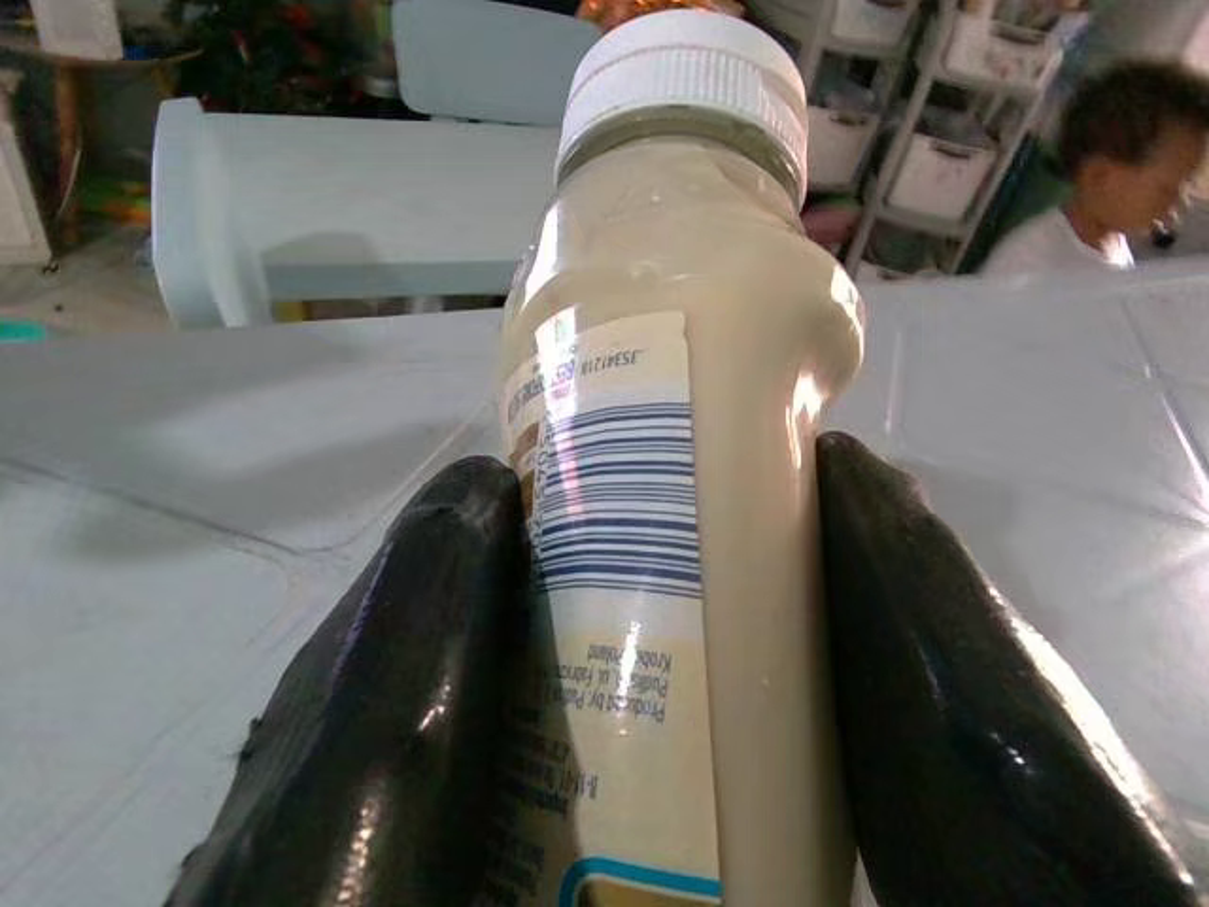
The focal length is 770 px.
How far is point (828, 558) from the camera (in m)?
0.078
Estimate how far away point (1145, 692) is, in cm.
18.0
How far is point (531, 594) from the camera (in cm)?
7.8
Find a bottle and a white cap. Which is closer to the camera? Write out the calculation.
Bottle: pixel (682, 331), depth ≈ 7.7 cm
White cap: pixel (694, 57), depth ≈ 10.6 cm
Compare the depths: 7.7 < 10.6
Closer to the camera: bottle
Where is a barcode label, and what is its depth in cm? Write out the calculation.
Position in the image: (614, 528)
Opposite edges: (609, 408), (619, 589)
Size in the image = √((619 − 609)² + (589 − 408)²) = 181 px
True size ≈ 1.8 cm
Depth = focal length × true size ÷ size in the image = 770 × 1.8 ÷ 181 = 7.7 cm
